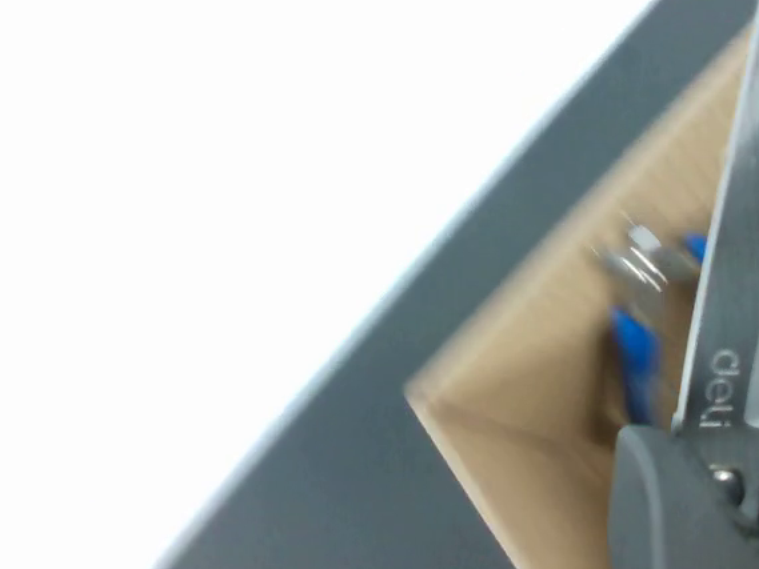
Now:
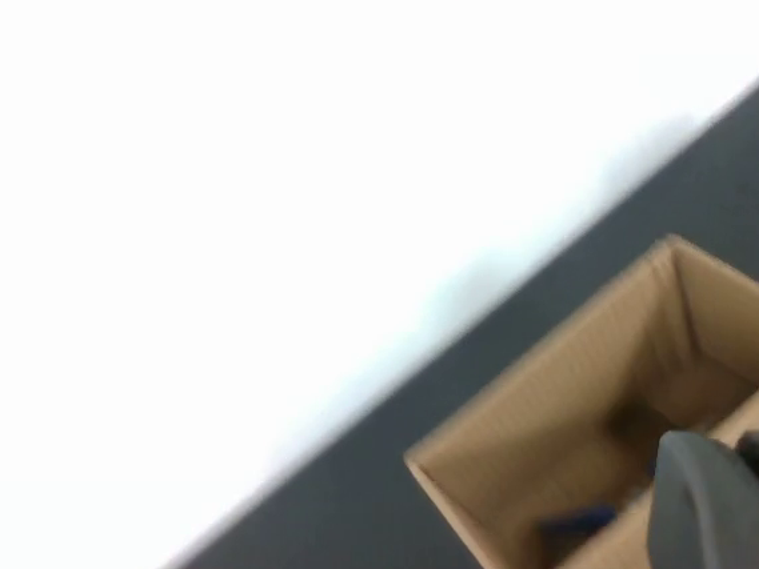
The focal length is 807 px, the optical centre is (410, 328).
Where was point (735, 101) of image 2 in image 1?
out of view
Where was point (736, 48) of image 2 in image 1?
out of view
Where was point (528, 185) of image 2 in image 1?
out of view
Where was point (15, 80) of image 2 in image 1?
out of view
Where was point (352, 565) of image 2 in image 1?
[442, 553]
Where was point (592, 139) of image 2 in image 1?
out of view
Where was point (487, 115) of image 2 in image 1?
out of view
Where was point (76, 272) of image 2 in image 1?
out of view
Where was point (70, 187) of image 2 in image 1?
out of view
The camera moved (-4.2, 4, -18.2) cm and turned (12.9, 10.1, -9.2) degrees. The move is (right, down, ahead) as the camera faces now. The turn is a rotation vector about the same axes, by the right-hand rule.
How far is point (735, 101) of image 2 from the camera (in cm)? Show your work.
Match in image 1: out of view, so can't triangulate
Depth ≈ 63.3 cm
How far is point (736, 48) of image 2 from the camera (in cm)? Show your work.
Match in image 1: out of view, so can't triangulate
Depth ≈ 61.3 cm
